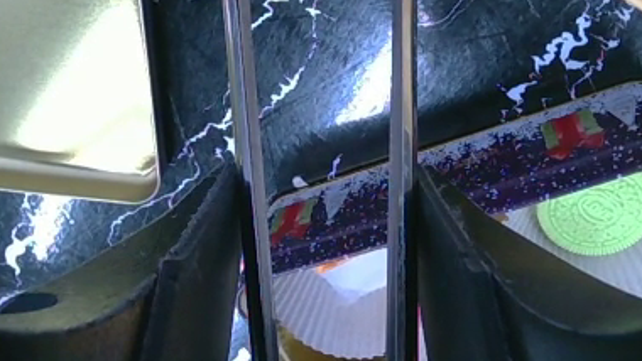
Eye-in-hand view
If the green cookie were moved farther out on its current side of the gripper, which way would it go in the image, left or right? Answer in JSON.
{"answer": "right"}
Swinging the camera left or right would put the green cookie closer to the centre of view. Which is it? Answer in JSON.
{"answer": "right"}
